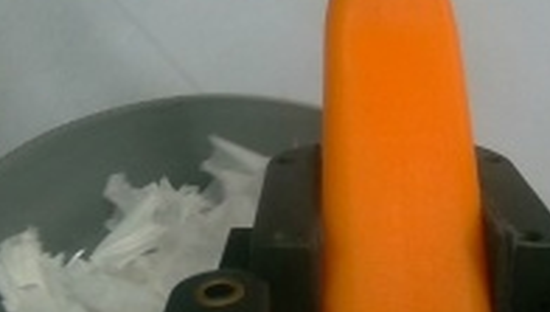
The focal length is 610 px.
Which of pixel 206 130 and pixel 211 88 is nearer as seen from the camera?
pixel 206 130

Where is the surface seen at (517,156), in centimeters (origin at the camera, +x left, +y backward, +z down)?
(-9.1, -22.0, 0.0)

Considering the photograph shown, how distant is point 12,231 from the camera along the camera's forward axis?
0.19m

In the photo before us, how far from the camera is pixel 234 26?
273 mm

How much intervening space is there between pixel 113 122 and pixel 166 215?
34 millimetres

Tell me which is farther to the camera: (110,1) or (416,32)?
(110,1)

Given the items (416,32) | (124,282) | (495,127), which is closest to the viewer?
(416,32)

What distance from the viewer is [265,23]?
0.27m

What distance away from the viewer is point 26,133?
24.4 centimetres

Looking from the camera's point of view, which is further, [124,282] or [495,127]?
[495,127]

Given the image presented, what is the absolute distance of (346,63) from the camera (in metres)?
0.10

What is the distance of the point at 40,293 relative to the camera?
18.7 centimetres

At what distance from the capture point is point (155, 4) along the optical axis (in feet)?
0.93

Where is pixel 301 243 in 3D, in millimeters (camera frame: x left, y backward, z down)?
(-4, -77, 11)

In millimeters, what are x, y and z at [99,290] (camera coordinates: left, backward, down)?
(52, -188, 41)

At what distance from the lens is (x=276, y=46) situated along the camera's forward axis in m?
0.26

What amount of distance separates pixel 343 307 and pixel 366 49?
0.146 ft

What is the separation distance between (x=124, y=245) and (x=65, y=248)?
0.02 meters

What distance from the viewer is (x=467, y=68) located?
248 mm

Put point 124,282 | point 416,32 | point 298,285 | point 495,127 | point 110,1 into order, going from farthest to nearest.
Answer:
point 110,1 > point 495,127 > point 124,282 > point 416,32 > point 298,285

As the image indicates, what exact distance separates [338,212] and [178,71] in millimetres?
184

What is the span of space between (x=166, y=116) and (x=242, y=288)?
0.13 meters

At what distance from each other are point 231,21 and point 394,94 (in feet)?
0.62
